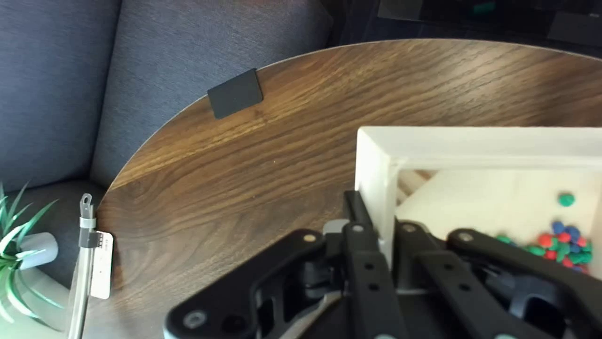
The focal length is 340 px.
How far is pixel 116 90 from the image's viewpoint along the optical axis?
3.820 ft

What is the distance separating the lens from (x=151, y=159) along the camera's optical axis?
0.36 m

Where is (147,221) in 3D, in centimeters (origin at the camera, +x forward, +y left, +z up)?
(37.9, 17.1, -5.4)

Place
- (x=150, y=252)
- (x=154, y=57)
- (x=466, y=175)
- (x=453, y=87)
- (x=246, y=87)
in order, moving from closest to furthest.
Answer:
(x=466, y=175) → (x=453, y=87) → (x=246, y=87) → (x=150, y=252) → (x=154, y=57)

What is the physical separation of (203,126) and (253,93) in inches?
2.57

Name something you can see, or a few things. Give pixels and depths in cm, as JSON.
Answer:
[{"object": "wooden box", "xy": [489, 146], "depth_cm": 13.8}]

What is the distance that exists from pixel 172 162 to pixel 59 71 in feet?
3.37

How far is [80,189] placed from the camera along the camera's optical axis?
1234 mm

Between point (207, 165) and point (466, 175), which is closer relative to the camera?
point (466, 175)

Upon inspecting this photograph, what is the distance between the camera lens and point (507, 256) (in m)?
0.11

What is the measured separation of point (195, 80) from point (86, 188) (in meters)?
0.60

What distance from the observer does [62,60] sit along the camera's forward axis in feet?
3.57

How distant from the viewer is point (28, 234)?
3.713 feet

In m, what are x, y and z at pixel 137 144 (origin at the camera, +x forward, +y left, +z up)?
(1.164, 0.560, 0.092)

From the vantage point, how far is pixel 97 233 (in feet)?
1.34

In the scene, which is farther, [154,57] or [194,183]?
[154,57]

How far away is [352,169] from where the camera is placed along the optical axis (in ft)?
0.90

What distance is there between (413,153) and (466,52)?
14.3cm
